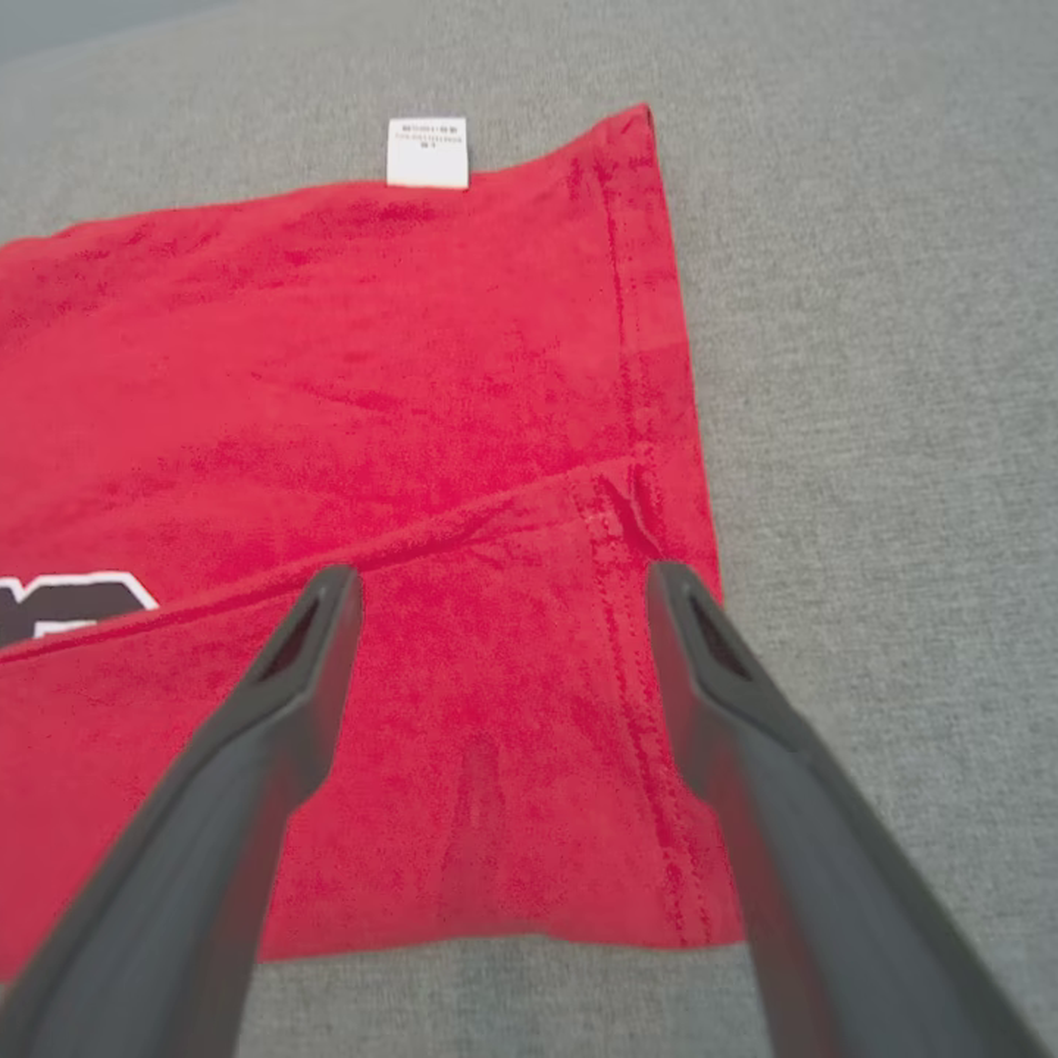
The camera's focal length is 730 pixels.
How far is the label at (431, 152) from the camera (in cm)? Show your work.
True size: about 2.6 cm
Edge pixels: (387, 152), (468, 152)
Size in pixels = 468 - 387 = 81 px
Depth = focal length * true size / size in pixels = 730 * 2.6 / 81 = 23.4 cm
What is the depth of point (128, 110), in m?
0.311
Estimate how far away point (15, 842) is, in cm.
17.7
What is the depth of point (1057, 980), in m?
0.136
